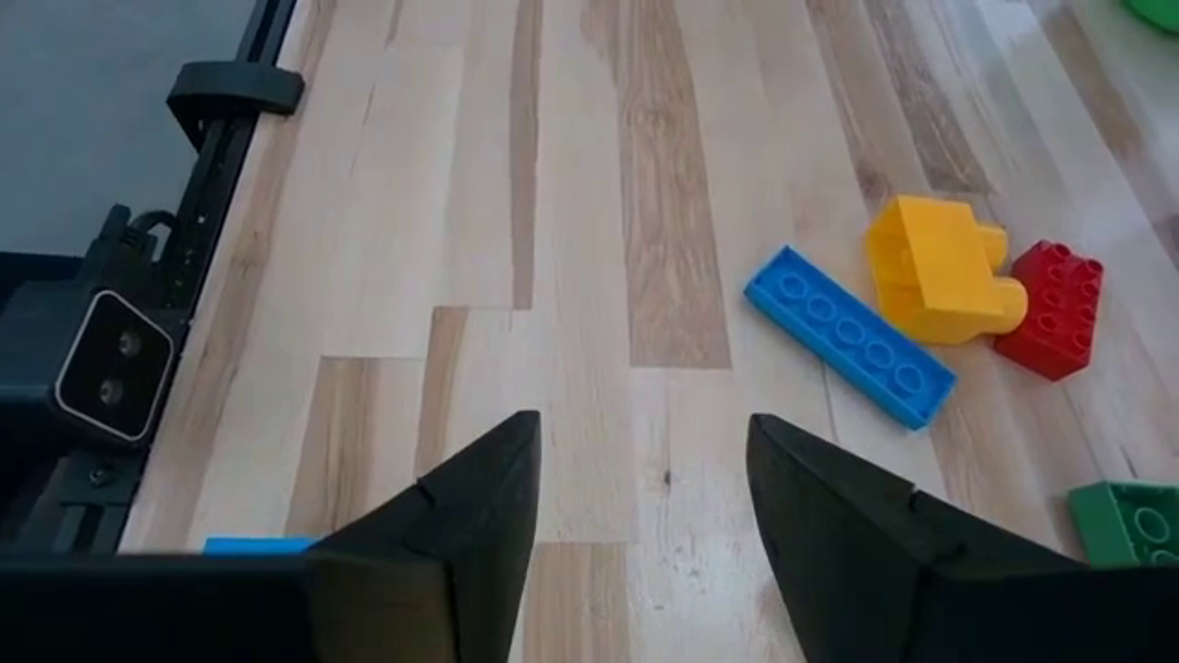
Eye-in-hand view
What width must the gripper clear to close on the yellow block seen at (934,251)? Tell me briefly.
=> Somewhere near 2.5 inches.
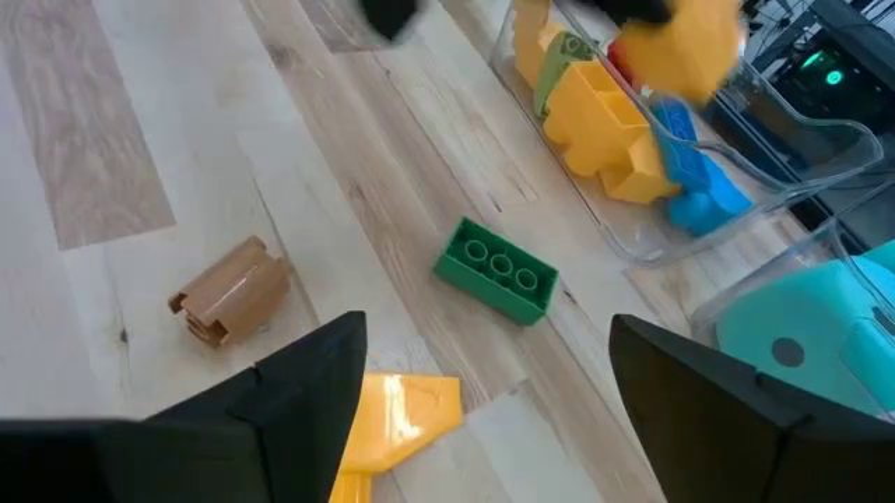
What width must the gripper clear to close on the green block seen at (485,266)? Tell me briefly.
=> Somewhere near 1.4 inches.
